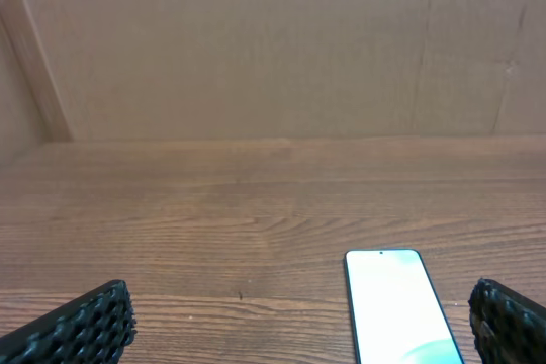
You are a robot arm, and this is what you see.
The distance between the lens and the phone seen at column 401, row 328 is 26 centimeters.
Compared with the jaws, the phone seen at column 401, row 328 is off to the right.
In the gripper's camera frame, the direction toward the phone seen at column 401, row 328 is down.
